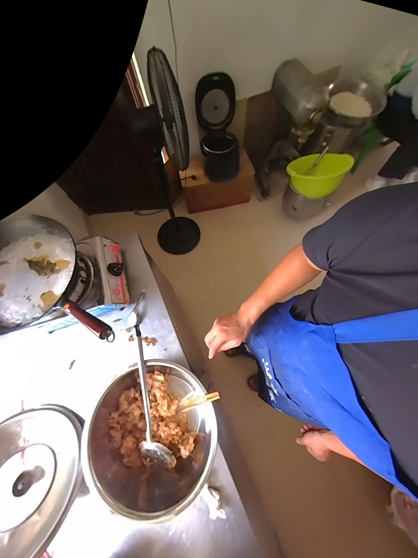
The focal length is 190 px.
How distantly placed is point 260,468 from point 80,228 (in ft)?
7.406

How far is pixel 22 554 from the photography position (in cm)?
44.5

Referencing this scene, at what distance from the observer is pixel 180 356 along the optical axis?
0.663 m

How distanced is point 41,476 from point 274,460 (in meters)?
1.337

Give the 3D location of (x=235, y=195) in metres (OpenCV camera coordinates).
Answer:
(0.248, -0.771, 1.759)

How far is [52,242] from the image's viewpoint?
61.4 centimetres

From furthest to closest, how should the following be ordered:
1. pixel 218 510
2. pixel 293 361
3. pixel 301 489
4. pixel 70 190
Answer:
pixel 70 190, pixel 301 489, pixel 218 510, pixel 293 361

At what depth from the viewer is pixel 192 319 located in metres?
1.619

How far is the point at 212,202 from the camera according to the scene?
175.8 centimetres

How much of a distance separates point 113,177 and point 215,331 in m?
1.704

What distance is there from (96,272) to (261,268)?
4.667ft

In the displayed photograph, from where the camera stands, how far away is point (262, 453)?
1.301 meters

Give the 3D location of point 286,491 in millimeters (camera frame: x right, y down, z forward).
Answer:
(505, 1379, 1240)

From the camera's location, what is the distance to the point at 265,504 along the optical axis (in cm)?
123.8

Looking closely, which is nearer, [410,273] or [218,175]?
[410,273]

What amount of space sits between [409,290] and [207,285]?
1577mm

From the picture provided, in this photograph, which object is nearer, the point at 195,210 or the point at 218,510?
the point at 218,510

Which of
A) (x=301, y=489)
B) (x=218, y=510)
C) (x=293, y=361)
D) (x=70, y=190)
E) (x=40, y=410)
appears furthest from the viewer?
(x=70, y=190)

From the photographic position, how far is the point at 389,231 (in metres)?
0.181

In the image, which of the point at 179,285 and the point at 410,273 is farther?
the point at 179,285

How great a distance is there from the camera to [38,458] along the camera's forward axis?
57.8 cm

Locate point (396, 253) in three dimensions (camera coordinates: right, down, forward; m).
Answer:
(0.175, -0.024, 0.178)

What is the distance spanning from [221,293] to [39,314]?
4.460 feet
